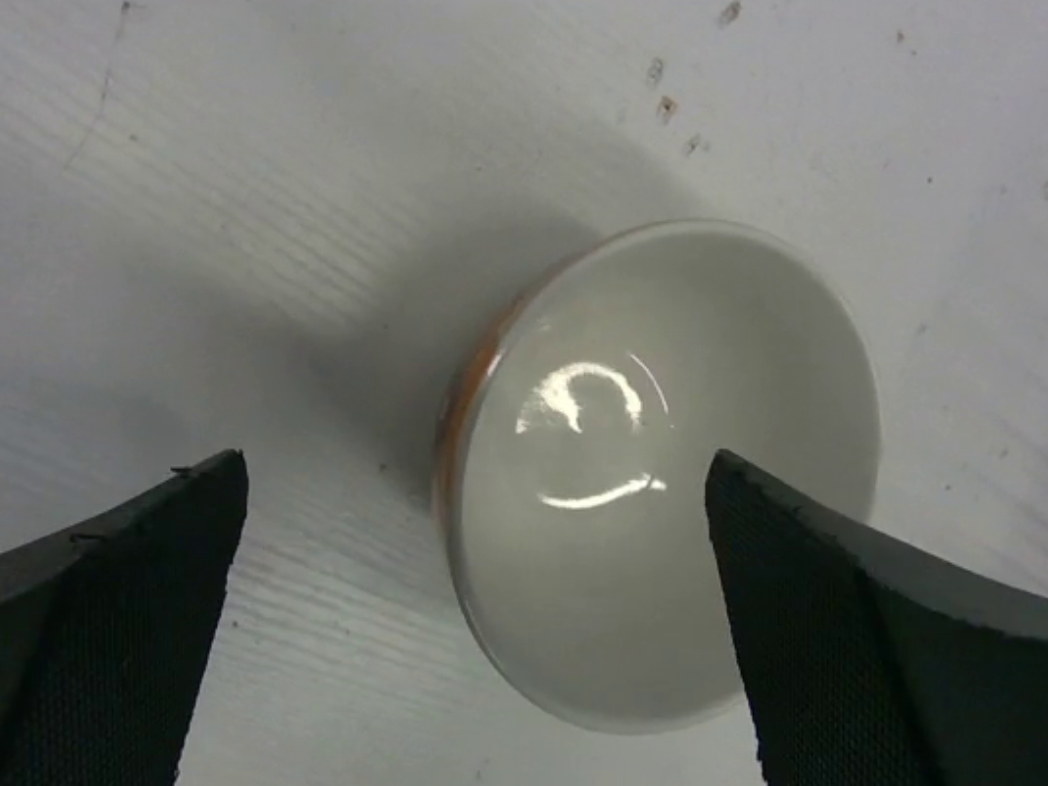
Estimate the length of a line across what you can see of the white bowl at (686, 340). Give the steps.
Real size ≈ 11.3 cm
Edges: (501, 672), (798, 252)
Size in pixels = √((798 − 501)² + (672 − 252)²) = 514 px
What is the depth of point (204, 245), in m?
0.182
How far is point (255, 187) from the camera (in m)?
0.185
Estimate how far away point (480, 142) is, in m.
0.205
